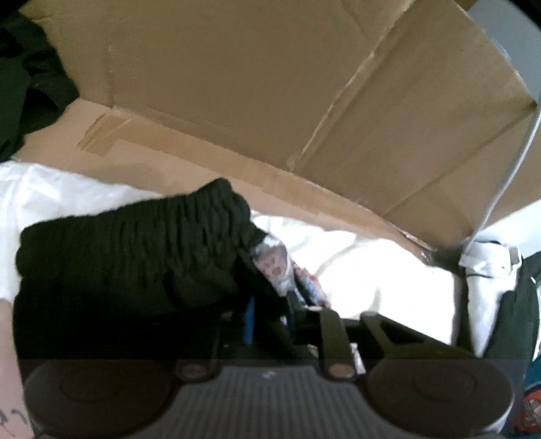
which nearer the spot at pixel (128, 178) or the spot at pixel (222, 141) = The spot at pixel (128, 178)
spatial distance the spot at pixel (128, 178) to the spot at pixel (126, 97) = 9.7 centimeters
foreground pick, the spot at pixel (204, 345) vs the spot at pixel (201, 118) = The spot at pixel (204, 345)
